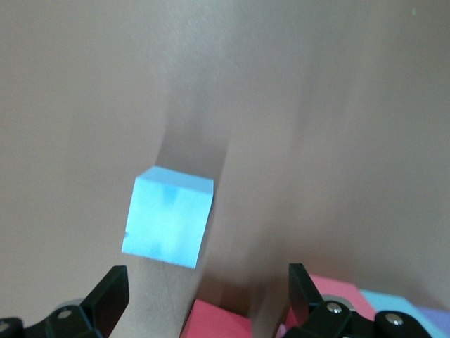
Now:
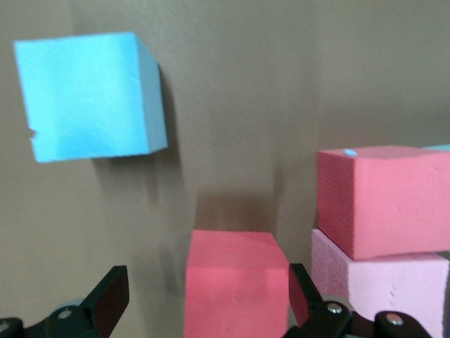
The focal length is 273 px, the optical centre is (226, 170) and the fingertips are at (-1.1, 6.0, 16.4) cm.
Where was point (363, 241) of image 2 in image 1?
out of view
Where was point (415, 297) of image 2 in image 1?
out of view
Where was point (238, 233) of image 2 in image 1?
[227, 312]
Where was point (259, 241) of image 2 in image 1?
[241, 325]
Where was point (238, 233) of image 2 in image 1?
[228, 313]
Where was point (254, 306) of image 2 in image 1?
out of view
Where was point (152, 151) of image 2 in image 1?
[196, 261]
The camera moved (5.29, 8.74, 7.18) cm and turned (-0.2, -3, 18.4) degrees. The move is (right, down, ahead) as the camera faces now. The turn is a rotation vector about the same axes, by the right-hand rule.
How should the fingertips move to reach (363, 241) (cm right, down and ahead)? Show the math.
In image 1: out of view, so can't triangulate
Depth by eye ≈ 15.6 cm
Right of the camera = (x - centre x) · depth / focal length = (363 - 226) · 15.6 / 273 = 7.8 cm
Down from the camera = (y - centre y) · depth / focal length = (241 - 170) · 15.6 / 273 = 4.1 cm
From the fingertips = (right, down, depth) - fingertips = (7.8, 4.1, 15.6) - (-1.1, 6.0, 16.4) = (8.9, -1.9, -0.8) cm
Would closing now pinch that exact spot? no
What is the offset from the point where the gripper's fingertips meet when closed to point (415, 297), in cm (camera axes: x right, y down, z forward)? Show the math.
In image 1: out of view, so can't triangulate
Depth by eye ≈ 16.3 cm
Right of the camera ≈ 11.4 cm
Down from the camera ≈ 7.7 cm
From the fingertips = (right, down, depth) - fingertips = (11.4, 7.7, 16.3) - (-1.1, 6.0, 16.4) = (12.5, 1.7, -0.1) cm
Would closing now pinch that exact spot? no
